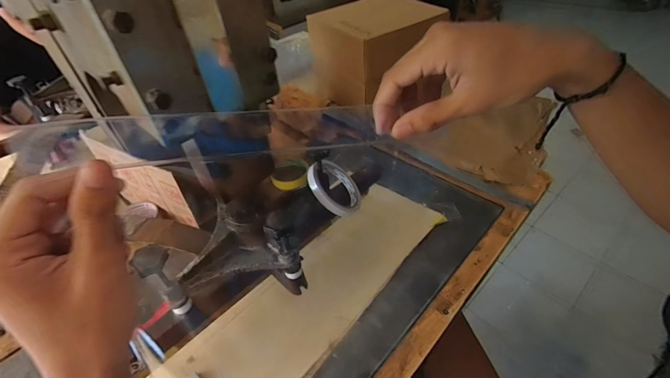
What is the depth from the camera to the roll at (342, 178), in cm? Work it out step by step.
Edge pixels: (311, 165), (357, 211)
Physical span parallel to the image plane ≈ 9.8 cm
Span in pixels = √((357 - 311)² + (211 - 165)²) = 65 px
Focal length ≈ 330 px
Depth = focal length · physical span / span in pixels = 330 · 9.8 / 65 = 49.8 cm
